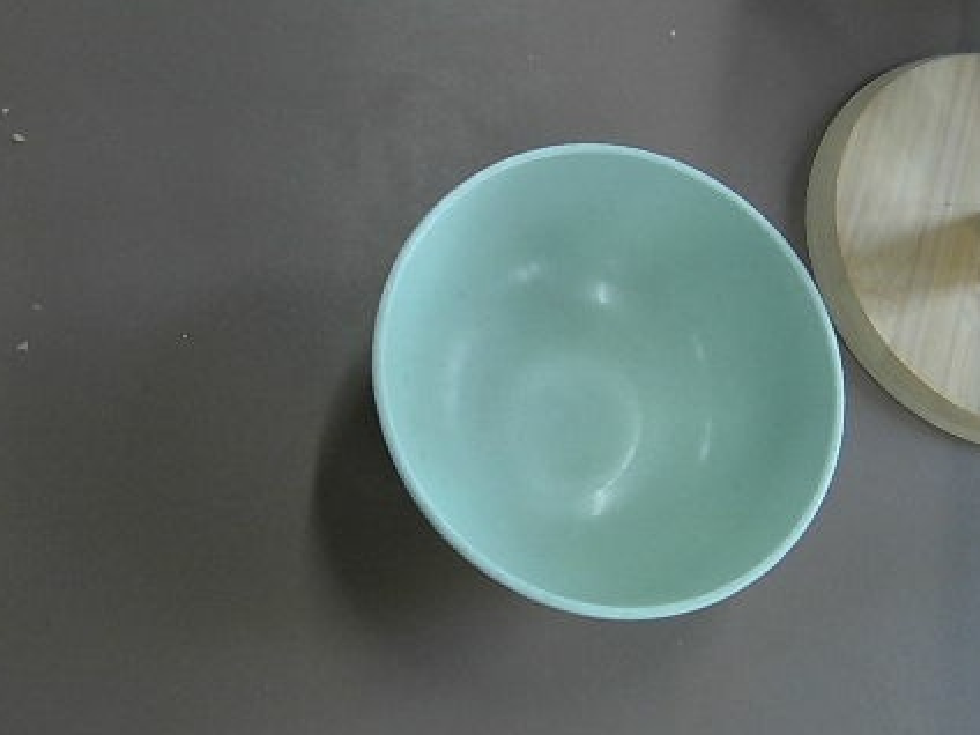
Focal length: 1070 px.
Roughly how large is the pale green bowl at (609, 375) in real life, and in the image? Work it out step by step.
True span ≈ 13.2 cm
Edges: (607, 146), (607, 615)
Span in pixels = 615 − 146 = 469 px
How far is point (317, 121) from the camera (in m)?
0.353
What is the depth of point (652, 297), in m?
0.331
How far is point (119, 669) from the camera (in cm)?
30.2
